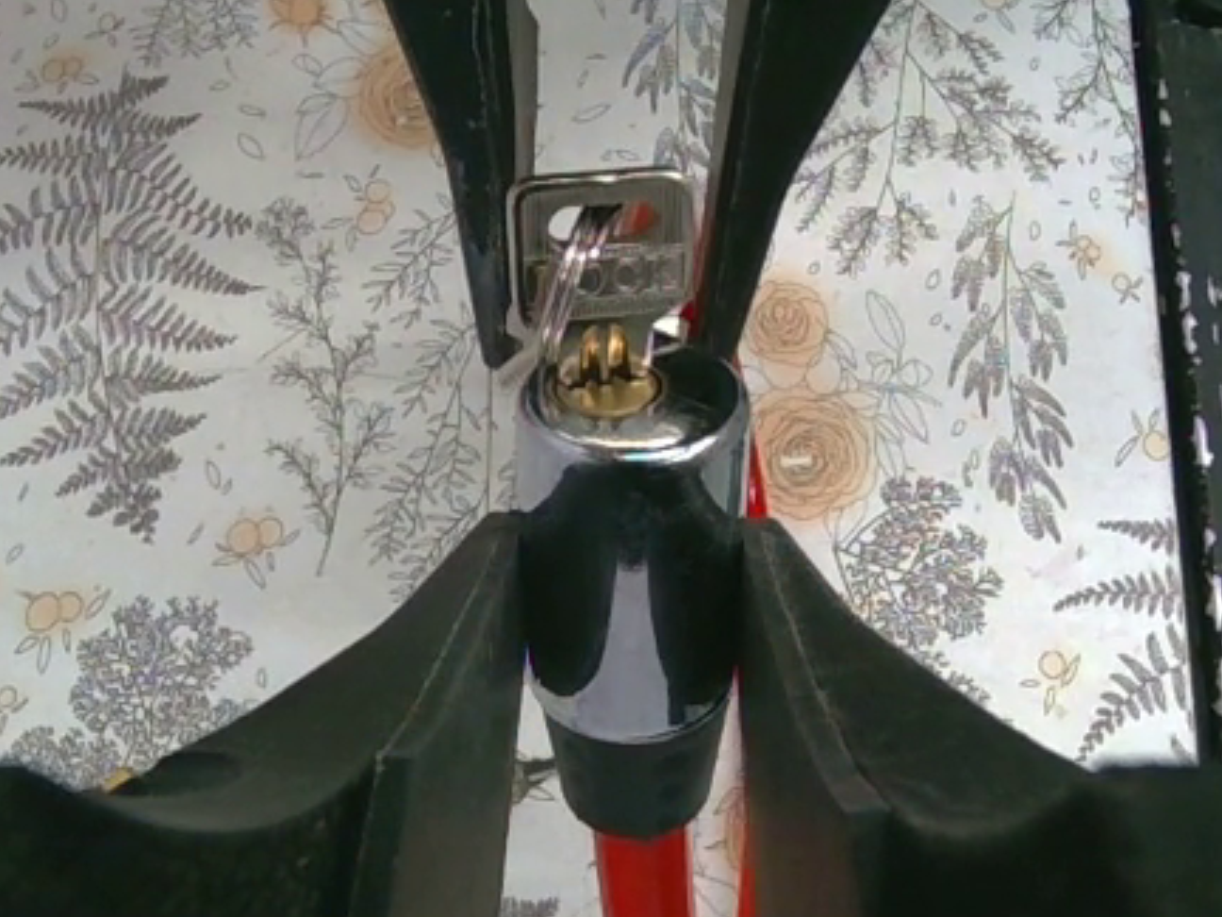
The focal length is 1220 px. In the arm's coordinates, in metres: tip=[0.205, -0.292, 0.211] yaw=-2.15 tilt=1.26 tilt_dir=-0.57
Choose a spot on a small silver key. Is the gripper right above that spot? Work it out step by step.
Small silver key: pixel (635, 278)
Going straight down, the gripper lands at: (635, 536)
Gap right in the picture ~ 0.000 m
Gap up in the picture ~ 0.019 m
Picture right, in the arm's axes = (cos(yaw), sin(yaw)) = (cos(-2.15), sin(-2.15)) = (-0.547, -0.837)
Picture up, in the arm's axes = (-sin(yaw), cos(yaw)) = (0.837, -0.547)
Move = gap right * picture right + gap up * picture up = 0.000 * (-0.547, -0.837) + 0.019 * (0.837, -0.547) = (0.016, -0.010) m
Goal = tip + move = (0.205, -0.292) + (0.016, -0.010) = (0.221, -0.302) m
Distance to move = sqrt(0.016**2 + (-0.010)**2) = 0.019 m
Lined up (within 0.02 m)? 0.019 < 0.02, so yes
